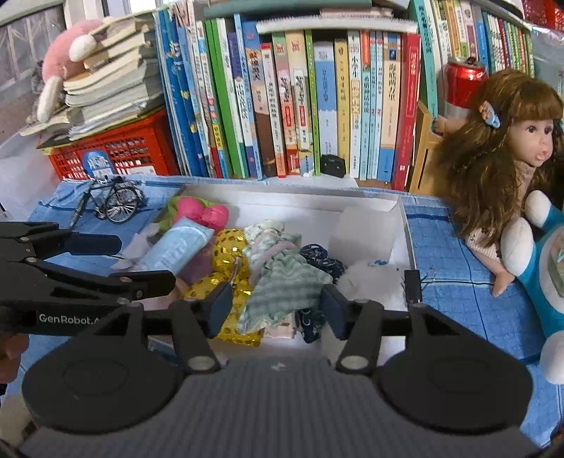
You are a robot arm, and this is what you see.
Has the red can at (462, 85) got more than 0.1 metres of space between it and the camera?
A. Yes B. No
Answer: A. Yes
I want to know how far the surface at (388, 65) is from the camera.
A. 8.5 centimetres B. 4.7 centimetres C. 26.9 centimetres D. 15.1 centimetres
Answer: C. 26.9 centimetres
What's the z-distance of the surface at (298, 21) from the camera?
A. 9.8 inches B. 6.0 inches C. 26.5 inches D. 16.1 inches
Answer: A. 9.8 inches
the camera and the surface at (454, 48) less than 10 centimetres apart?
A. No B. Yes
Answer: A. No
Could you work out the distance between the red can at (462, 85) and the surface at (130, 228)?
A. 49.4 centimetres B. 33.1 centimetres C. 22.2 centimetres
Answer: A. 49.4 centimetres
